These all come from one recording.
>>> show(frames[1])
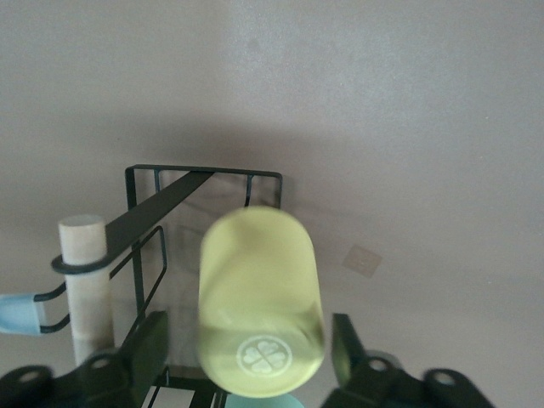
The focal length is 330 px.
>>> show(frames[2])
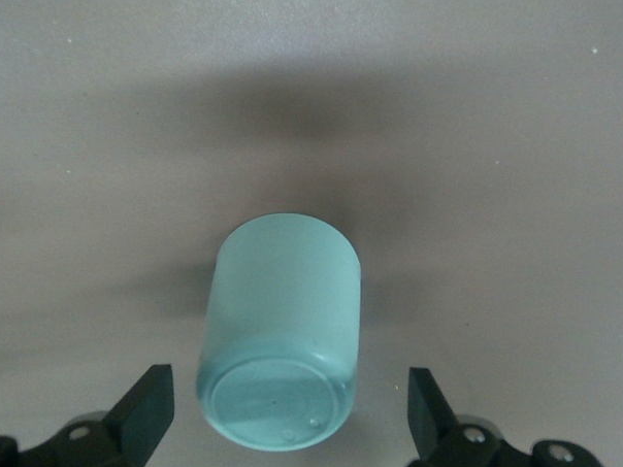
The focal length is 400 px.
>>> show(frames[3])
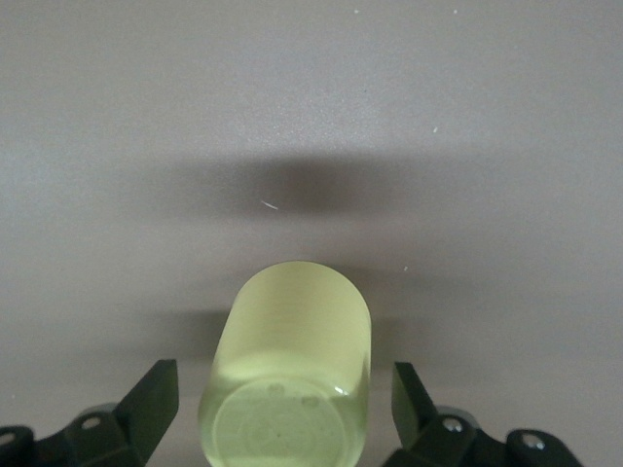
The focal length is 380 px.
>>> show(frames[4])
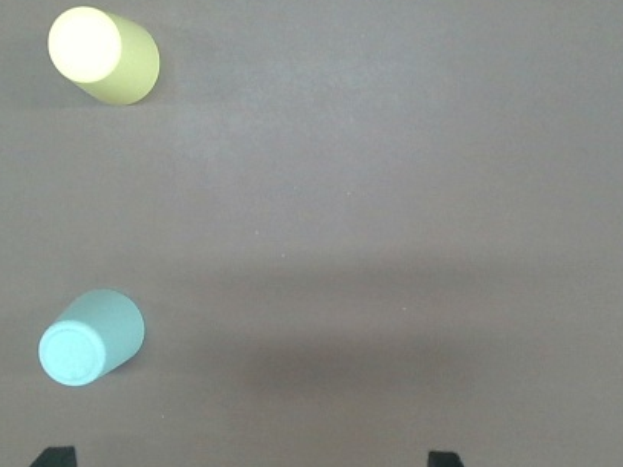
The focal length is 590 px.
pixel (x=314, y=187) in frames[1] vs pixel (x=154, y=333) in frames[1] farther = Pixel (x=314, y=187) in frames[1].
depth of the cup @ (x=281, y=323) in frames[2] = 0.132 meters.
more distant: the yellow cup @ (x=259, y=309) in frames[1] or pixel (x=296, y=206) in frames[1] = Pixel (x=296, y=206) in frames[1].
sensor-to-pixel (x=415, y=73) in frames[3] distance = 0.179 meters.
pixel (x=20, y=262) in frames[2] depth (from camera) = 0.208 meters.
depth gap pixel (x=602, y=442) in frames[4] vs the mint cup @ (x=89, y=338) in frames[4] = 0.098 meters.
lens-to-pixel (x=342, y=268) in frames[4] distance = 0.554 meters.
